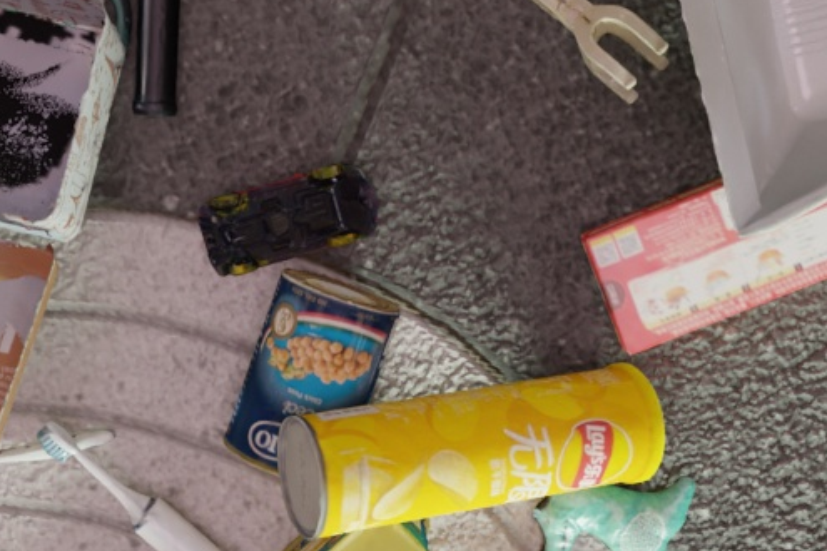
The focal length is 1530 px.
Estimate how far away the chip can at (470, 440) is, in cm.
86.6
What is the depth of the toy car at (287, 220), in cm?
90.2
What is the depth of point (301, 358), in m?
0.862
